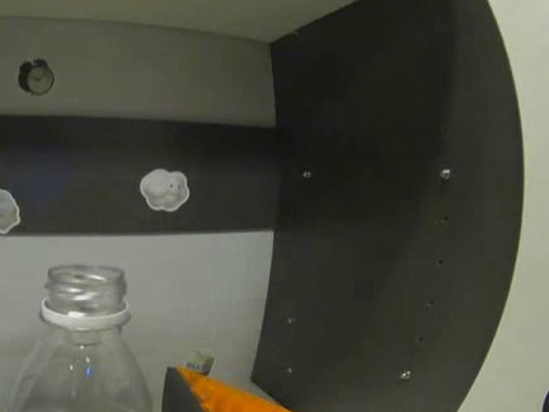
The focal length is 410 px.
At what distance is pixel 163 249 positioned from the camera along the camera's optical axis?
1.153ft

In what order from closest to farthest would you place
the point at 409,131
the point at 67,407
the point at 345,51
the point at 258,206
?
the point at 67,407 → the point at 409,131 → the point at 345,51 → the point at 258,206

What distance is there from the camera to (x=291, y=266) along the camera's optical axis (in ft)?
1.301

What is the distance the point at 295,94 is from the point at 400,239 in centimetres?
19.0

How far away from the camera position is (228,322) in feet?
1.295

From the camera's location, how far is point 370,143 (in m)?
0.318

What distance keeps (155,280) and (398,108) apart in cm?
26.1

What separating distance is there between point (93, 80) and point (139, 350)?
0.932ft

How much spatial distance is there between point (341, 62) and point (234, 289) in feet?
0.834

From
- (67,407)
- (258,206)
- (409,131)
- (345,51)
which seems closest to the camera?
(67,407)

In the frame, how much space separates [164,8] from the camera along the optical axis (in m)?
0.309

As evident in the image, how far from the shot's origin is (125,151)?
0.327 meters

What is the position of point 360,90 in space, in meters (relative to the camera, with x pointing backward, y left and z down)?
(-0.322, -0.078, -0.100)

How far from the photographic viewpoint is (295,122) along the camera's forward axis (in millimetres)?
393

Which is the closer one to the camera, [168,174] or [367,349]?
[367,349]

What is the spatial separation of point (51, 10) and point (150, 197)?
0.209 metres

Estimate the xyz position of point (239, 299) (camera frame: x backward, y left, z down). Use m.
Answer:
(-0.400, 0.030, 0.104)

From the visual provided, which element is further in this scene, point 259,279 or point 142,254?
point 259,279

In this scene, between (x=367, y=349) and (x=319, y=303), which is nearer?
(x=367, y=349)

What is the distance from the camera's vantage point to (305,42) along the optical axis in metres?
0.372

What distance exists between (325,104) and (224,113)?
9.9 centimetres

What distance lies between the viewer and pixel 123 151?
0.327 meters

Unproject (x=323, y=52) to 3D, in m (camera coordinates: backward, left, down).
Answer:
(-0.354, -0.058, -0.151)
